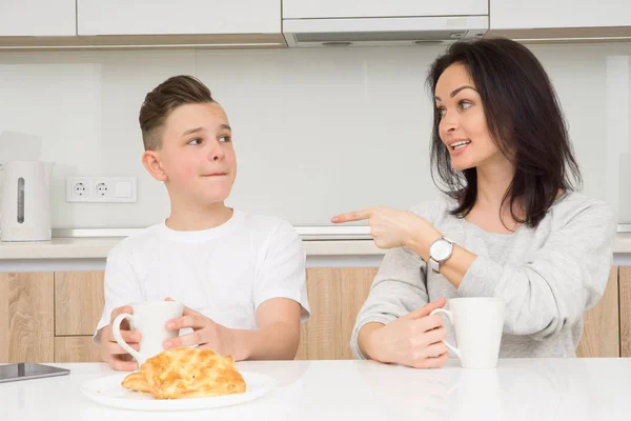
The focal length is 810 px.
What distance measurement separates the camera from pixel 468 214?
1515 mm

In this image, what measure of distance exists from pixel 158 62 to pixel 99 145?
377 millimetres

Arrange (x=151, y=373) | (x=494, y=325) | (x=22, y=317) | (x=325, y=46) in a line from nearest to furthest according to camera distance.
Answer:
(x=151, y=373) → (x=494, y=325) → (x=22, y=317) → (x=325, y=46)

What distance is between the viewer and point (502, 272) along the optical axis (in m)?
1.19

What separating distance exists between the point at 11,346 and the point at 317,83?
139 centimetres

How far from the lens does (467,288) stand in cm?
121

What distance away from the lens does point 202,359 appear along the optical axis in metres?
0.83

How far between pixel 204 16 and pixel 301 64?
18.7 inches

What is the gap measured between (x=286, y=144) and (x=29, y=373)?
79.5 inches

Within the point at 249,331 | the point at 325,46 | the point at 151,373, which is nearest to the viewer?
the point at 151,373

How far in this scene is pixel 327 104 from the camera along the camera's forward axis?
298 centimetres

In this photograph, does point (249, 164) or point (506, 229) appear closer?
point (506, 229)

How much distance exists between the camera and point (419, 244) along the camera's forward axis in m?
1.27

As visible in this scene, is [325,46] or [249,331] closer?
[249,331]

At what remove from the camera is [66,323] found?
2.44 metres

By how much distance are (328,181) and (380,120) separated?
297mm

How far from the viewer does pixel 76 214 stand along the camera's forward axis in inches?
116

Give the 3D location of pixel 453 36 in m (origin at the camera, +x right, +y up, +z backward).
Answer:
(0.47, 0.59, -2.74)

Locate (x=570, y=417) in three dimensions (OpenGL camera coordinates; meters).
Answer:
(0.24, -0.19, -0.76)

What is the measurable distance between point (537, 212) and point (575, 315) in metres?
0.25

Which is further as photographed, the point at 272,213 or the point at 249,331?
the point at 272,213

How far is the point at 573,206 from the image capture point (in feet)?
4.51

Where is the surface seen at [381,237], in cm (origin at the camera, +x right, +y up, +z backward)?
(10, -4, -128)
